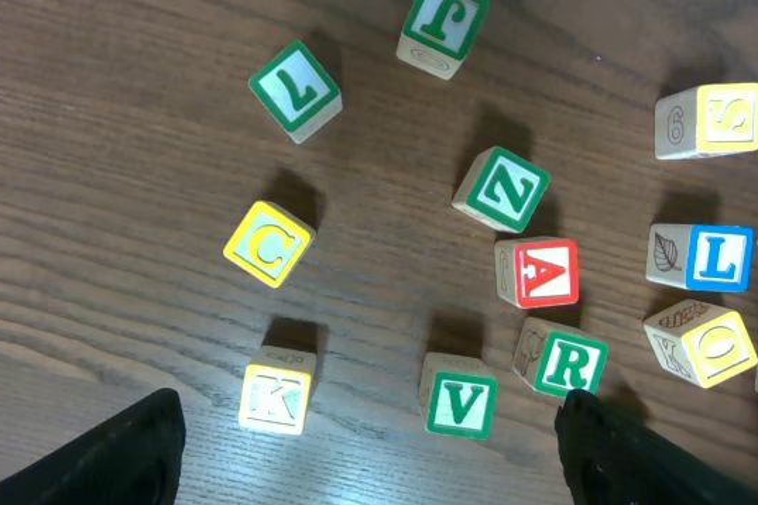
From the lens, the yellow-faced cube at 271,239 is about 204 millimetres away.
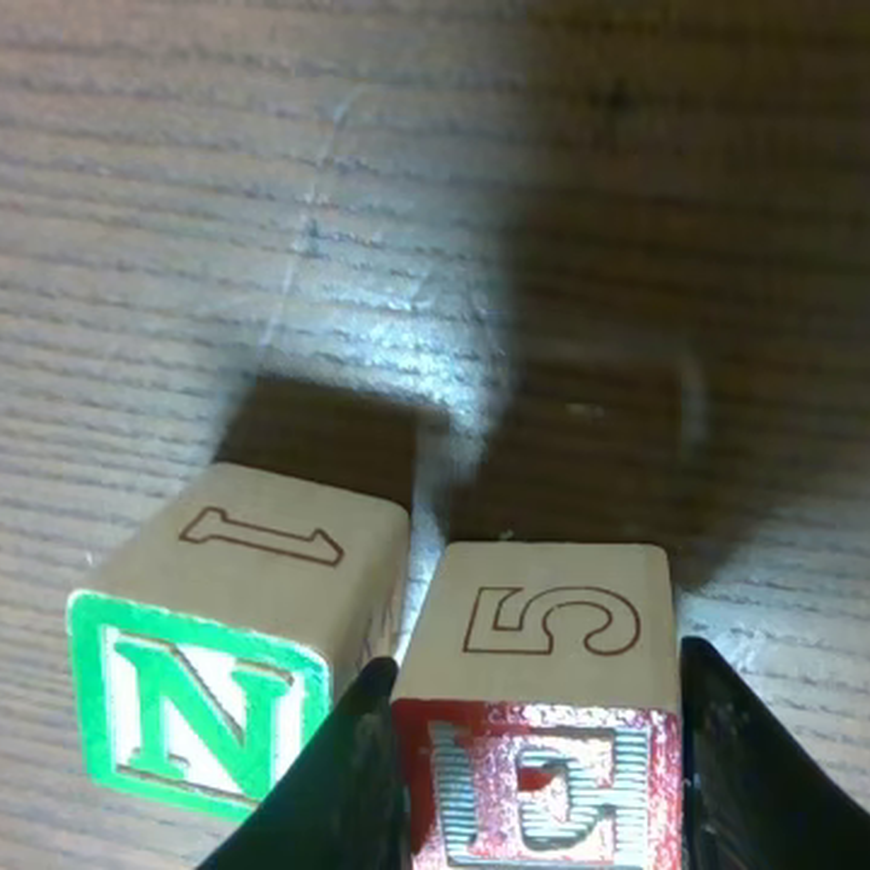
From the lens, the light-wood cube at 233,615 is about 84 millimetres away.
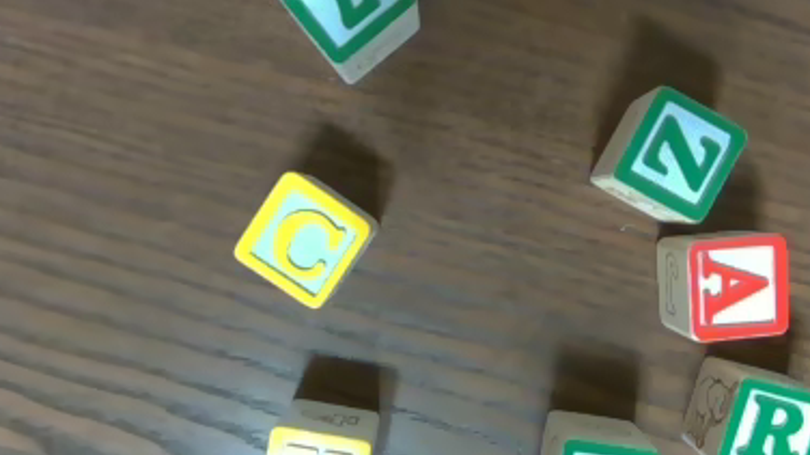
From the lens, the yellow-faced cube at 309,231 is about 199 millimetres away.
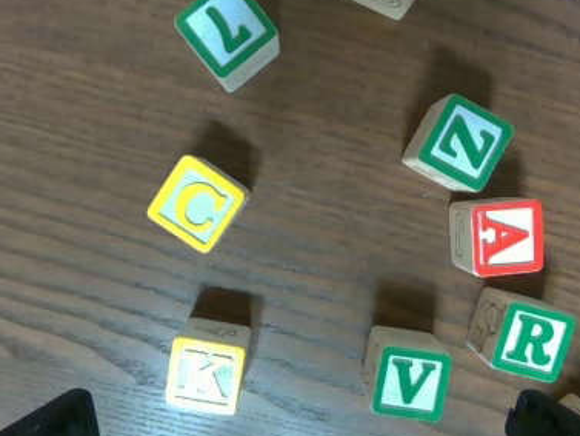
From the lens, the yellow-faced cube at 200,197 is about 199 millimetres away.
